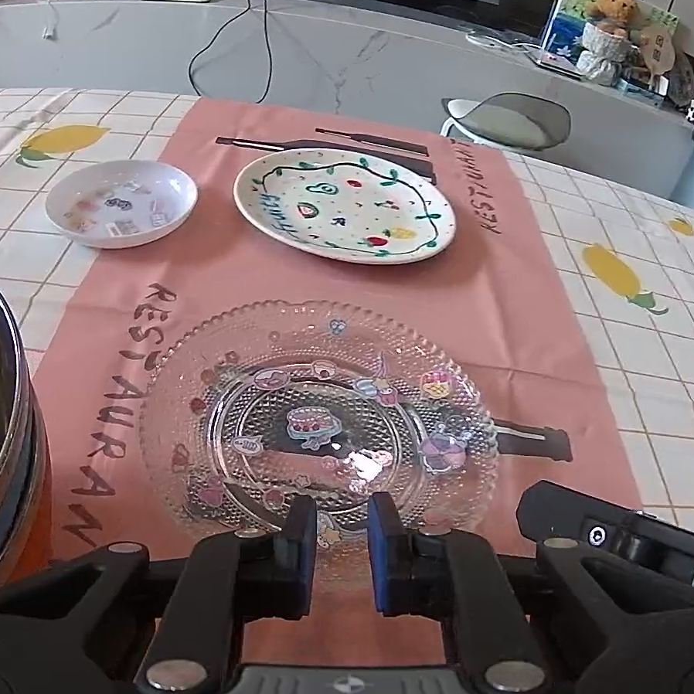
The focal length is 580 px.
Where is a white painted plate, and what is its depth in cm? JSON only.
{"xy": [334, 204], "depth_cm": 37.4}
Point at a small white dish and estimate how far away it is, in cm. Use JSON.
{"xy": [114, 204], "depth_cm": 33.7}
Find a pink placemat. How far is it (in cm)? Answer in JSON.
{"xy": [492, 302], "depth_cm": 34.0}
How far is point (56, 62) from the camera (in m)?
1.278
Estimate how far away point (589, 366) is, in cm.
31.6
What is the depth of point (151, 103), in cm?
46.4
